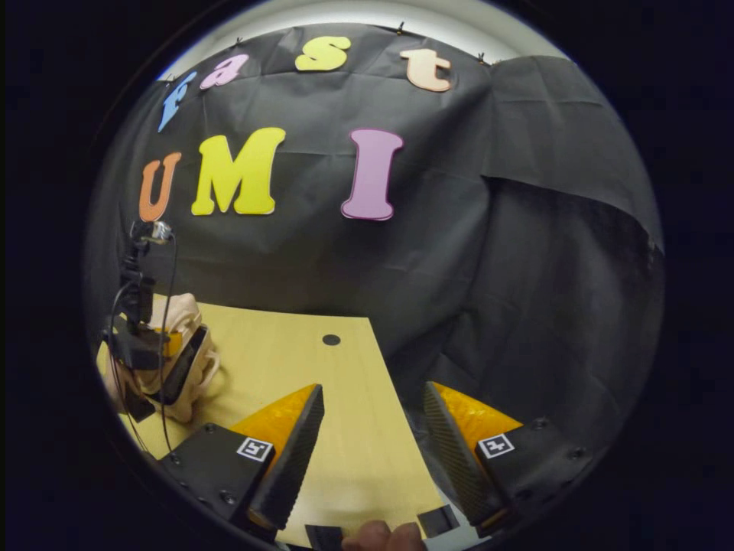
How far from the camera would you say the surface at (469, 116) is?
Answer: 66.9 centimeters
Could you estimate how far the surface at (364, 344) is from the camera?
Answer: 70.6 centimeters
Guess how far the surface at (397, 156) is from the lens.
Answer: 66.5 centimeters
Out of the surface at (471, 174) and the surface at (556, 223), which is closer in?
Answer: The surface at (556, 223)
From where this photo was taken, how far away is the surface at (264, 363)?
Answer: 54.4 centimeters
